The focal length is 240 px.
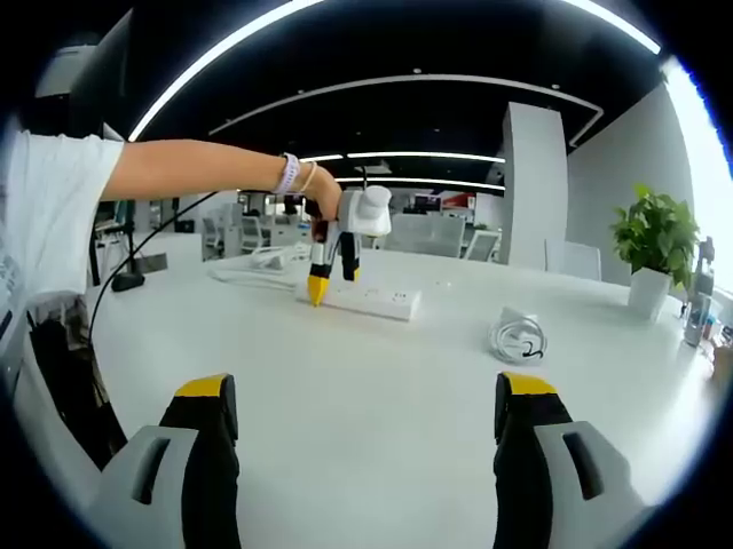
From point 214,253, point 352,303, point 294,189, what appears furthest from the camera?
point 214,253

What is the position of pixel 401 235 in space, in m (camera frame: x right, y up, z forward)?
(0.207, 0.221, 1.359)

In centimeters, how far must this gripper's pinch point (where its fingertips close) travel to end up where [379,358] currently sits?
11.7

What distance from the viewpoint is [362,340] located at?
0.908ft

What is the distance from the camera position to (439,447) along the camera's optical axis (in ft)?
0.41

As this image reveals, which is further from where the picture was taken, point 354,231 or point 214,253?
point 214,253

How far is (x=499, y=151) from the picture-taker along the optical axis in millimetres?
3324

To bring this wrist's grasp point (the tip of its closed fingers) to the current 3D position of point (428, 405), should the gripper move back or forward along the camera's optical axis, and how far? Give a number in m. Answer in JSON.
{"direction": "forward", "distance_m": 0.041}

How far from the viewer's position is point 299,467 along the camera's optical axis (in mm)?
106

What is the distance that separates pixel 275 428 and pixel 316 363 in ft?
0.30

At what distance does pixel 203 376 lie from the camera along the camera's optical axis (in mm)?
172

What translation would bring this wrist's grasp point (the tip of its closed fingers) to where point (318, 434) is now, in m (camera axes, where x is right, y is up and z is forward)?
(-0.042, -0.053, 0.008)

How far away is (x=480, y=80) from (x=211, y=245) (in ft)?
15.23

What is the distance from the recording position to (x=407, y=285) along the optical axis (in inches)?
21.13

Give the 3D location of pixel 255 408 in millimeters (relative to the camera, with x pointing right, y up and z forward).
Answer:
(-82, -102, 149)

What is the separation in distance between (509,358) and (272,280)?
18.36 inches

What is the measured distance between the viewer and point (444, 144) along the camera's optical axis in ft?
11.97

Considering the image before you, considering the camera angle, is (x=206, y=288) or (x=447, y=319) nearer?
(x=447, y=319)

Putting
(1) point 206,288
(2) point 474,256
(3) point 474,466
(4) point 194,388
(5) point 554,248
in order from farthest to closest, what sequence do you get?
(2) point 474,256 → (5) point 554,248 → (1) point 206,288 → (3) point 474,466 → (4) point 194,388

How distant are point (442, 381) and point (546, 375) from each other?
12.3 centimetres

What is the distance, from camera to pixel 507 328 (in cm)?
26.7

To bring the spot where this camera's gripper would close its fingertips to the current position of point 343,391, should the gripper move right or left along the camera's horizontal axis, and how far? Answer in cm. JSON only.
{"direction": "left", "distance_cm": 2.9}

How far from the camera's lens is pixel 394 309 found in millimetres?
341

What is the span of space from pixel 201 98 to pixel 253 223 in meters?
2.16

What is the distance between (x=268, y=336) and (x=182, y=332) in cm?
12.1

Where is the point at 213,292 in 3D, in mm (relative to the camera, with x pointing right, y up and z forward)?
(-291, -36, 402)

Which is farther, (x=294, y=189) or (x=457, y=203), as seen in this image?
(x=457, y=203)
